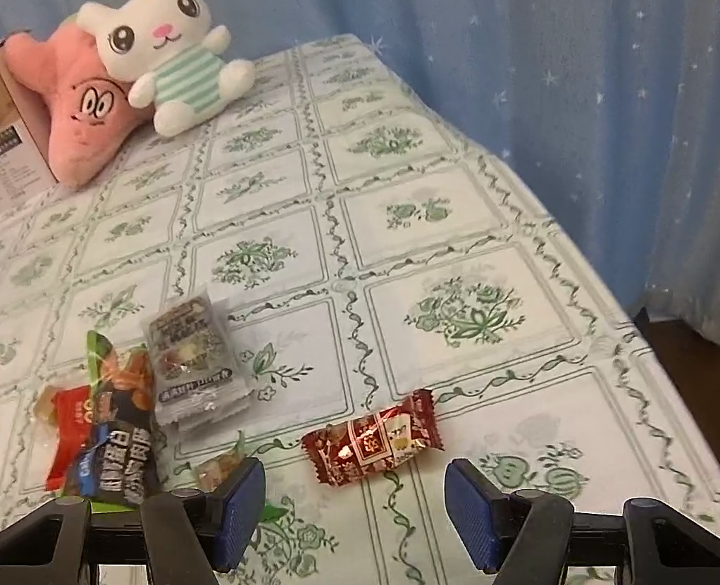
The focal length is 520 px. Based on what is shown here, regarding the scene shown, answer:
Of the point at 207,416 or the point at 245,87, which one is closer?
the point at 207,416

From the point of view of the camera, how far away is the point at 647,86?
2.317 feet

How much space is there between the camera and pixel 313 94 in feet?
1.603

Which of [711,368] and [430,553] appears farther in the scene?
[711,368]

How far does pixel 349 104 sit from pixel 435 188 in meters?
0.162

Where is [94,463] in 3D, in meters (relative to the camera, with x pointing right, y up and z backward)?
(-0.109, -0.067, -0.187)

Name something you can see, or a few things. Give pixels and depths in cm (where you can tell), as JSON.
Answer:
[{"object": "green-wrapped sweet", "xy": [222, 469]}, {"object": "brown-red candy", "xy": [373, 437], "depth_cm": 18.8}]

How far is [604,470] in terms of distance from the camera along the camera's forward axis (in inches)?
6.66

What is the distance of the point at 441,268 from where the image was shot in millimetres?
269

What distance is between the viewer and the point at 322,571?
168 mm

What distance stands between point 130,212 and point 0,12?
0.611 m

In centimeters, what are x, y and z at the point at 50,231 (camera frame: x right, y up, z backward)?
(-28.8, 6.3, -43.2)

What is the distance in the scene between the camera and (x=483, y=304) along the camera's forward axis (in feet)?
0.802

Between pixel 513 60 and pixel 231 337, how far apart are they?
0.641 metres

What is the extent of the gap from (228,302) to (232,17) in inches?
20.23

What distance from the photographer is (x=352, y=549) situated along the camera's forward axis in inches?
6.80

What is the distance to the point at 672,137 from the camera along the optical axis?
2.572 ft

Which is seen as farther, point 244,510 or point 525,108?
point 525,108
